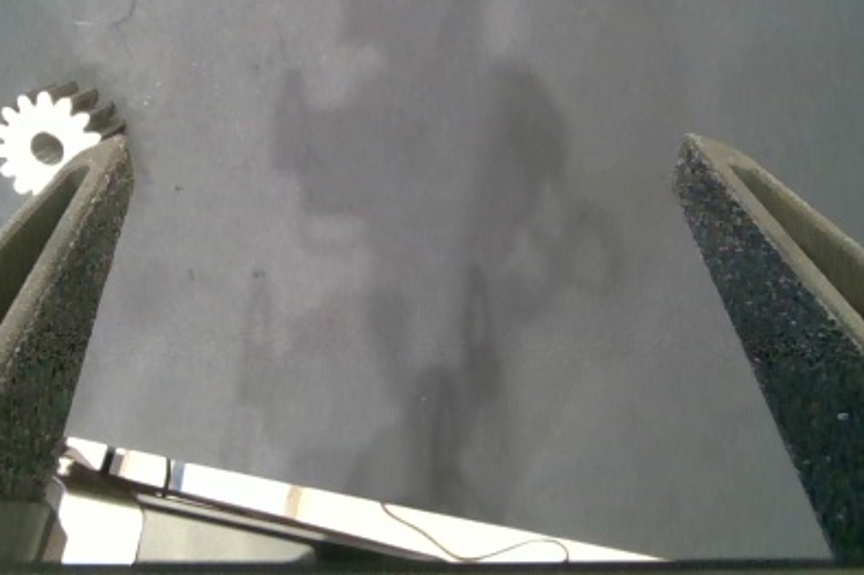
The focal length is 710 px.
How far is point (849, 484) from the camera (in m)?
0.08
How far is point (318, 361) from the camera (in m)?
0.37
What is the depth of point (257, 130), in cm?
33.2
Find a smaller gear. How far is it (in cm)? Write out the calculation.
Position in the image: (53, 125)
Edges: (0, 166), (97, 93)
Apparent size = √((97 − 0)² + (166 − 93)²) = 121 px
True size ≈ 5.4 cm
Depth = focal length × true size ÷ apparent size = 710 × 5.4 ÷ 121 = 31.7 cm
